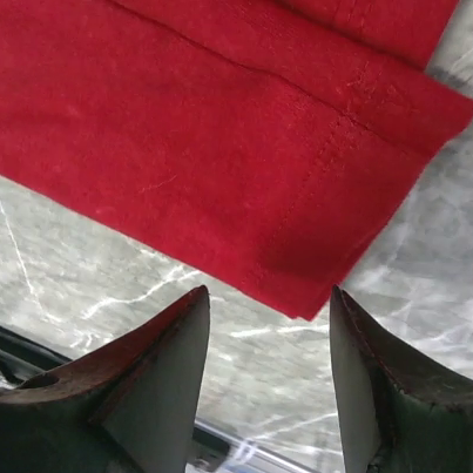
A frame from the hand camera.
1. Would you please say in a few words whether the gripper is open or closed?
The gripper is open.
2. Does the hand's line of travel pass the shirt at 193,114 at a distance of 1 inch or less? True or false?
false
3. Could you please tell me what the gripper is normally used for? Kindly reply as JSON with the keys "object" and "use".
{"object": "gripper", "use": "grasping and holding things"}
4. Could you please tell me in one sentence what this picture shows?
A piece of red fabric with stitched seams lies on a grey, marble-patterned surface, with two dark gripper fingers reaching in from the bottom of the view.
